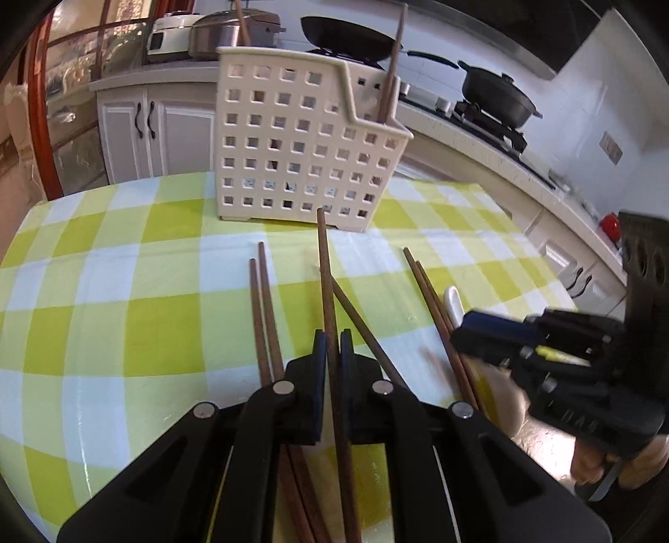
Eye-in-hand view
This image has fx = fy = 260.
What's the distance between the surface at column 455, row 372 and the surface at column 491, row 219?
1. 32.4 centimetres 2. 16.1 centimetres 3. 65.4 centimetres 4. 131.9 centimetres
1
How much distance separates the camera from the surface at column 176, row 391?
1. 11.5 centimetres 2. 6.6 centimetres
1
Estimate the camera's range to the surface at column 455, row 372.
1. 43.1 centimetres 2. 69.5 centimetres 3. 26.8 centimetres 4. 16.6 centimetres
4
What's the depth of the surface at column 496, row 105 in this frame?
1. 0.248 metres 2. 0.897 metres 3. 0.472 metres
3
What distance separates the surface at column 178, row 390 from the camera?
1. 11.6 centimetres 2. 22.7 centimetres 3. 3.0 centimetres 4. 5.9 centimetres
1
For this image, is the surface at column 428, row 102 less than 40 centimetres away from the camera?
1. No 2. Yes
1
